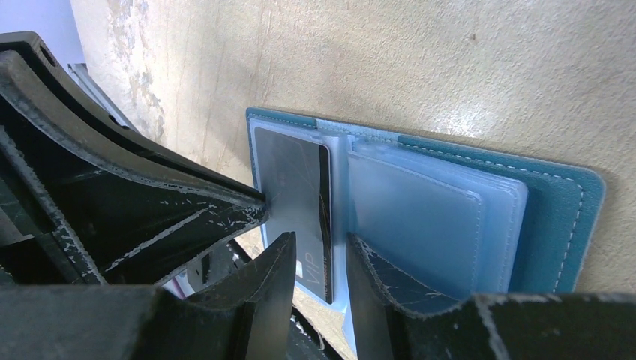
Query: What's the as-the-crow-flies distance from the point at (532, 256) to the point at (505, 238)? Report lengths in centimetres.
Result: 1.0 cm
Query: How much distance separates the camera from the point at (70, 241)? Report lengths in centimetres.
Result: 11.1 cm
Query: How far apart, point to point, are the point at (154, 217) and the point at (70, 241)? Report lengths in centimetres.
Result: 3.2 cm
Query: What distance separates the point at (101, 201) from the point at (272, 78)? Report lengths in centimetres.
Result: 9.2 cm
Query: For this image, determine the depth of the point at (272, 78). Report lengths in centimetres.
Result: 16.1 cm
